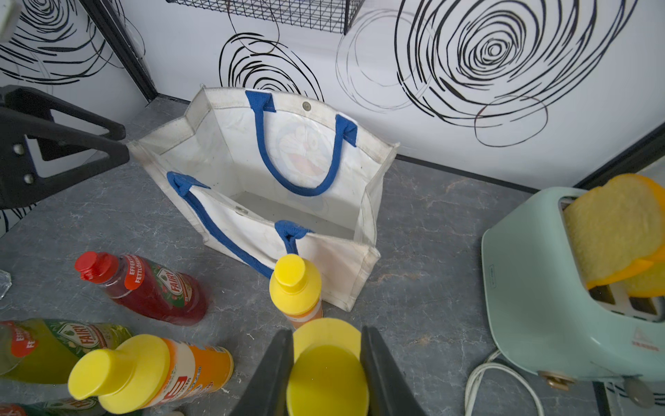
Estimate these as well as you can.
Roughly how much farther back than the surface at (265,226) is the surface at (73,103), in centimetres? Leave out the unit. 34.0
Find the distance between the surface at (222,367) and the camera. (in centimetres) Leave out the unit. 32.5
i need the depth for the surface at (252,116)
(in centimetres) Leave out the unit. 36.7
